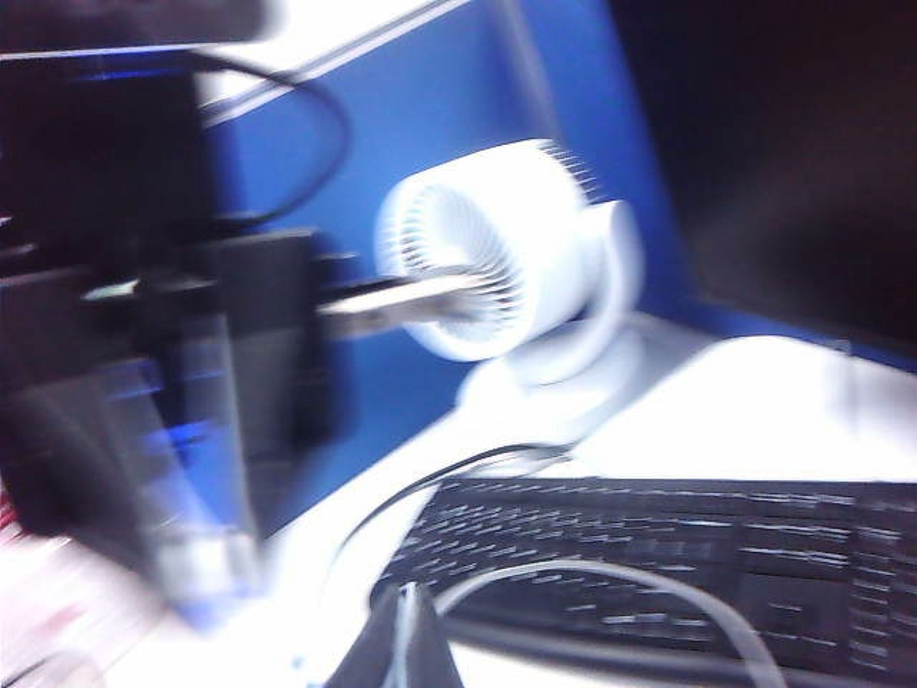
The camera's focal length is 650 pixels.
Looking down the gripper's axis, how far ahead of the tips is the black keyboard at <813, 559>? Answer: 20.4 centimeters.
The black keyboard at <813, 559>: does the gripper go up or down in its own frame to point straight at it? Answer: Down.
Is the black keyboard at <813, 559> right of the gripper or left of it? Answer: Right.
